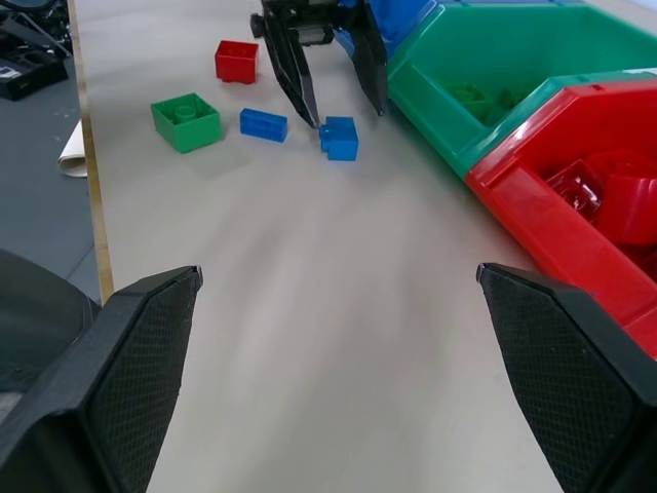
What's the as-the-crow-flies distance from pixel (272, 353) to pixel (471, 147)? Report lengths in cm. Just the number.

15.9

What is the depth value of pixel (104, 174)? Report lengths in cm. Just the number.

23.7

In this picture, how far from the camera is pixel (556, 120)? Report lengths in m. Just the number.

0.204

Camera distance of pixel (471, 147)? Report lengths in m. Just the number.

0.231

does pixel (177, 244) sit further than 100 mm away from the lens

Yes.

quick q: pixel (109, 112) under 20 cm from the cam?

No.

